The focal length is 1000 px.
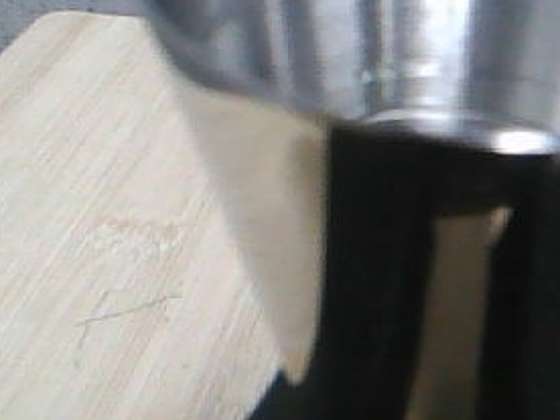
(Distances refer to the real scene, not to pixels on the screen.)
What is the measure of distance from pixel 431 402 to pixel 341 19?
0.123 feet

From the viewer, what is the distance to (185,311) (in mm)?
210

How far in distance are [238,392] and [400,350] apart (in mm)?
134

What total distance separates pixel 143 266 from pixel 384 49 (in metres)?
0.139

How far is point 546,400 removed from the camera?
0.065m

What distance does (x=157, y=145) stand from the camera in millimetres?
259

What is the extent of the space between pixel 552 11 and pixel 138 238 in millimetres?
155

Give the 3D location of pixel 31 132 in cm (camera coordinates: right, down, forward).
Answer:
(-6.2, -2.0, 26.5)

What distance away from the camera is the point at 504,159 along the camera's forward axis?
0.049 meters

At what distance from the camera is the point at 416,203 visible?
5.2 cm

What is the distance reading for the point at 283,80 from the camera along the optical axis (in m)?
0.086

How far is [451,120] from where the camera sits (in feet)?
0.298

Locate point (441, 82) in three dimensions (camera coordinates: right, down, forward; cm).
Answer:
(1.5, -1.2, 9.1)

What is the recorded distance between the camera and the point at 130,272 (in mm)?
221

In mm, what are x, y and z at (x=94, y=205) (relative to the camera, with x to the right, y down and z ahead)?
(-42, -1, 240)

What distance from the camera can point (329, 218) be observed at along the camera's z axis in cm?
5.6

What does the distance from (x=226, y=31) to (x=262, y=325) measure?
0.131 meters
